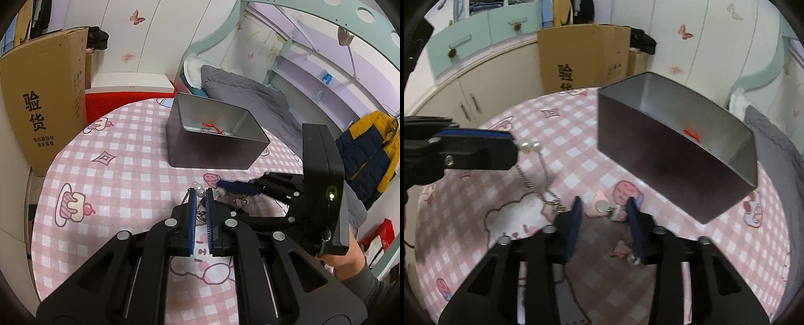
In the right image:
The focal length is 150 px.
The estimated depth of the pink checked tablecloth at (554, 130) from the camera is 18 centimeters.
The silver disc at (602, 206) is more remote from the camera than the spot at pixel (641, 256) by 6 centimeters.
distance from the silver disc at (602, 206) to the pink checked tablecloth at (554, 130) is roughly 11 centimeters
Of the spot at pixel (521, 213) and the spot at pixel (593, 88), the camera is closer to the spot at pixel (521, 213).
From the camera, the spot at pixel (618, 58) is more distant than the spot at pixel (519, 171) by 54 centimeters.
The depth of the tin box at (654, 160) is 11 centimeters.
